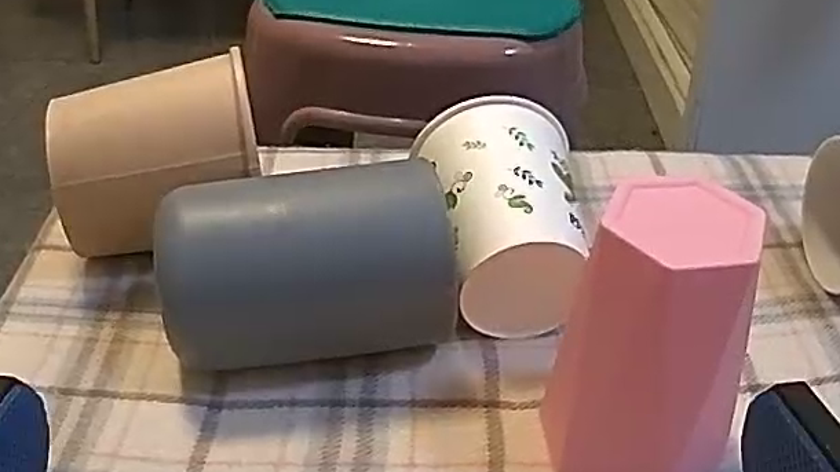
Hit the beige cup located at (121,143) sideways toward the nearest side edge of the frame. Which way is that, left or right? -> left
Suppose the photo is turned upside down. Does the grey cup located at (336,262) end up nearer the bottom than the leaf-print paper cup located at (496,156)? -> no
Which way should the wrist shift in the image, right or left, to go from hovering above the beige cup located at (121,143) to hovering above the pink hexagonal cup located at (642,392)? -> right
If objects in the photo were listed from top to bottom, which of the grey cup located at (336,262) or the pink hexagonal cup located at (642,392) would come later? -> the pink hexagonal cup
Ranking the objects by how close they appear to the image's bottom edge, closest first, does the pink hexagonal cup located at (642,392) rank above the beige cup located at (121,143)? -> yes
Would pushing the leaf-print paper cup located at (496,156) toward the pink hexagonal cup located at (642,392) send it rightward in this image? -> yes
